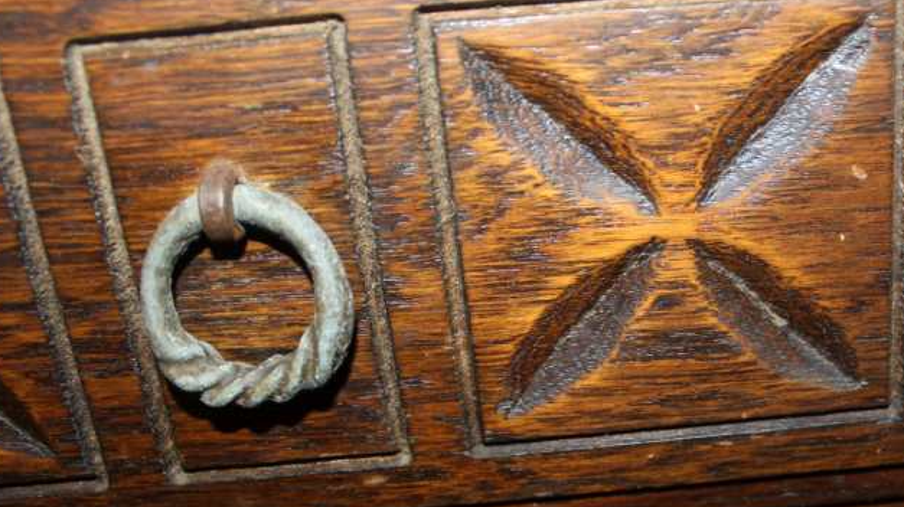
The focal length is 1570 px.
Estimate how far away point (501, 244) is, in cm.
32.0
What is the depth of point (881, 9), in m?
0.312
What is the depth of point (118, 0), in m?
0.301
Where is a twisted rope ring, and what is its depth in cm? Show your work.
Location: (202, 355)
Edges: (144, 262), (346, 349)
Size in pixels = √((346 - 144)² + (349 - 262)²) = 220 px
Real size ≈ 4.3 cm
Depth = focal length · real size / size in pixels = 1570 · 4.3 / 220 = 30.7 cm
